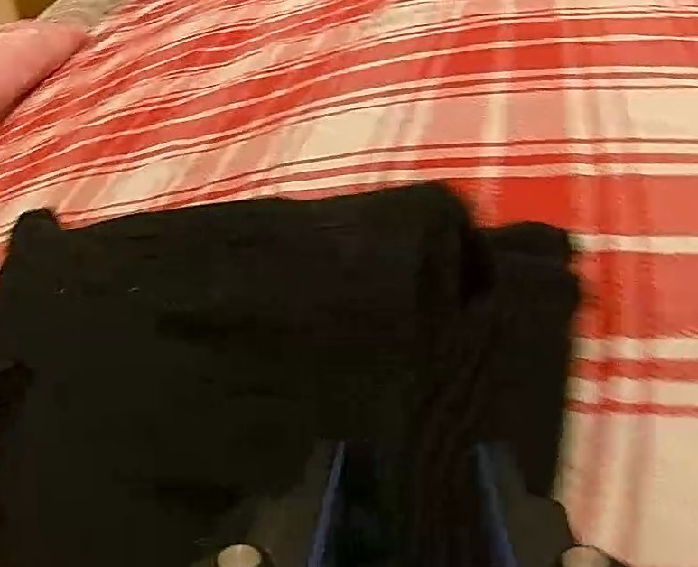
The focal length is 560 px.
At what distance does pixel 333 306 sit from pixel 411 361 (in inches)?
1.26

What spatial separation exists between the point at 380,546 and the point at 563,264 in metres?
0.087

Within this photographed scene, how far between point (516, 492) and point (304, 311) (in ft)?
0.299

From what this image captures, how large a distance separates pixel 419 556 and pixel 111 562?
3.69 inches

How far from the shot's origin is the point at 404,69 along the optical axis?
0.843 feet

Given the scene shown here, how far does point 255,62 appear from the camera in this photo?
0.381 m

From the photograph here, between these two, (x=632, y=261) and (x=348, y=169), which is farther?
(x=348, y=169)

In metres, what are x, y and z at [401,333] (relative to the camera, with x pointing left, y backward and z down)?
(-0.014, -0.148, 0.013)

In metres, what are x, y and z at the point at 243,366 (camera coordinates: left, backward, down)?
(0.032, -0.165, 0.025)

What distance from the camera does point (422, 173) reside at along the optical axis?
0.192m

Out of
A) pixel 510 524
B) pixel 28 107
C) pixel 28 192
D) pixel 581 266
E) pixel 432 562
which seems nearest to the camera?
pixel 510 524

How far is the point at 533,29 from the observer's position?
0.238 metres

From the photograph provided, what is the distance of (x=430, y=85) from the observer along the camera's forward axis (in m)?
0.235

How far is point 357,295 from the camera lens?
0.162 meters

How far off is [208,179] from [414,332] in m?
0.168

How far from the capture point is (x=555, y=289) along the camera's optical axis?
0.140m

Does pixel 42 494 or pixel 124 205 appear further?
pixel 124 205

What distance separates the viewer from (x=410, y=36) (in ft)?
0.932

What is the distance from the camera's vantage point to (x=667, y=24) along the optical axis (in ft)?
0.658

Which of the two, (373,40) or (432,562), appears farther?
(373,40)

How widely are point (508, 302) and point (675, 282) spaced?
1.78 inches

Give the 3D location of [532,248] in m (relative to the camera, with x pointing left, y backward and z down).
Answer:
(-0.052, -0.151, -0.010)

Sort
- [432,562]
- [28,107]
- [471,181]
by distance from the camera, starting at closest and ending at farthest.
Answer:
[432,562] → [471,181] → [28,107]
